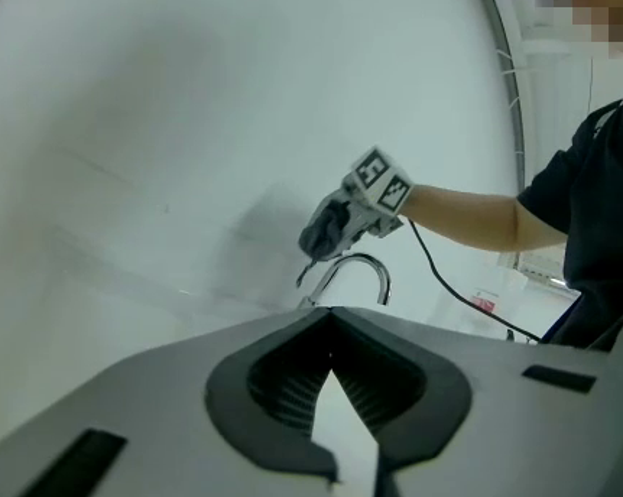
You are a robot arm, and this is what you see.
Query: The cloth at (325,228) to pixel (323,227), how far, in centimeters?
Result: 0.5 centimeters
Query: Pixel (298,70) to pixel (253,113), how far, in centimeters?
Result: 13.4 centimeters
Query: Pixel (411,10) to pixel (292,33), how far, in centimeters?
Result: 52.1 centimeters
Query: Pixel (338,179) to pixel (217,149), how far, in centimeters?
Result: 27.9 centimeters
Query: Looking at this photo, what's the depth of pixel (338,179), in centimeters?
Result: 49.4 centimeters
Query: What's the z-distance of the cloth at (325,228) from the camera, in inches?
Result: 13.5 inches
